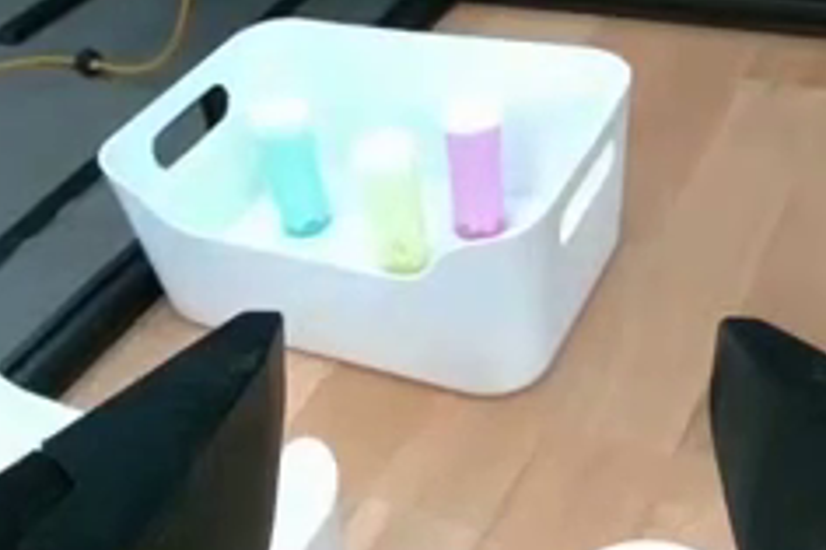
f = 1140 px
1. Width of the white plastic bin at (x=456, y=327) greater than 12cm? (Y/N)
Y
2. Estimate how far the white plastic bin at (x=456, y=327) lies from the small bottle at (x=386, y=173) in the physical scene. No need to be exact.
It's about 8cm.
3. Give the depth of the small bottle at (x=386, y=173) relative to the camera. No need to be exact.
About 48cm from the camera.
